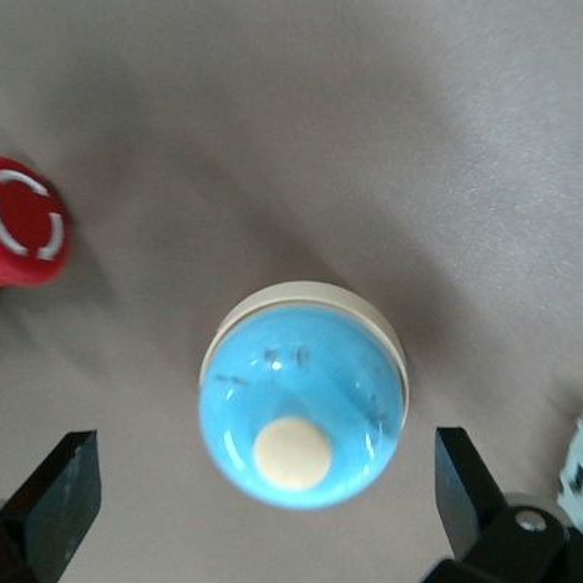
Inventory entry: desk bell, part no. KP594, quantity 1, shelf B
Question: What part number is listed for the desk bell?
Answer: The desk bell's part number is KP594.

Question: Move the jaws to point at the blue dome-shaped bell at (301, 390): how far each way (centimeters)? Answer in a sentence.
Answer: The move is 1.0 centimeters to the right and 2.2 centimeters up.

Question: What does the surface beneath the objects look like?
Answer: It is a plain, greyish surface with a slight sheen.

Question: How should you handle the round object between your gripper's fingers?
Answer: Close the fingers gently and evenly on its sides, since its smooth, glossy surface could slip.

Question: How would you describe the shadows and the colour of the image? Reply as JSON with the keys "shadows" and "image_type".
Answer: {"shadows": "soft", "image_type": "colour"}

